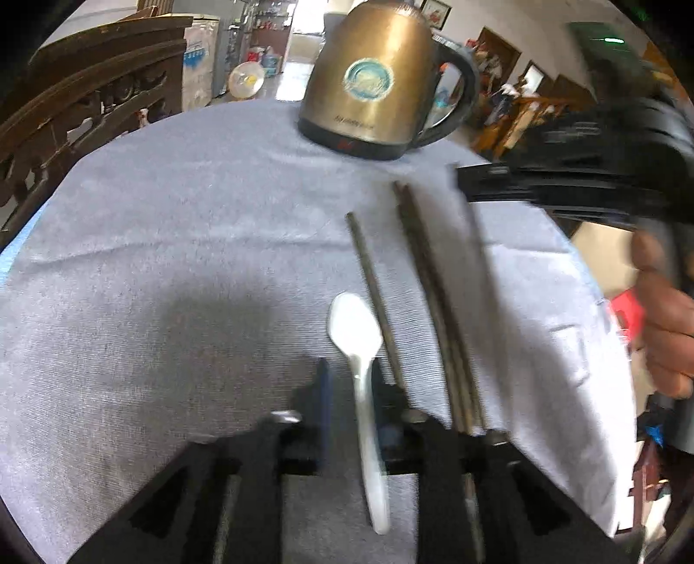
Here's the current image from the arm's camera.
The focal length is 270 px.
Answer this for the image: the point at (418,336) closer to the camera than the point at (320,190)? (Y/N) Y
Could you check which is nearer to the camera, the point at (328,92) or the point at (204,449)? The point at (204,449)
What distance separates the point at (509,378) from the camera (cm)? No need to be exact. 17 cm
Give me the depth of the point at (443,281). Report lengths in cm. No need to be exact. 21 cm
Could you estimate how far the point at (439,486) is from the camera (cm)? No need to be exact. 5 cm
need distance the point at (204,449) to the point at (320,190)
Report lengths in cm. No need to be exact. 22 cm
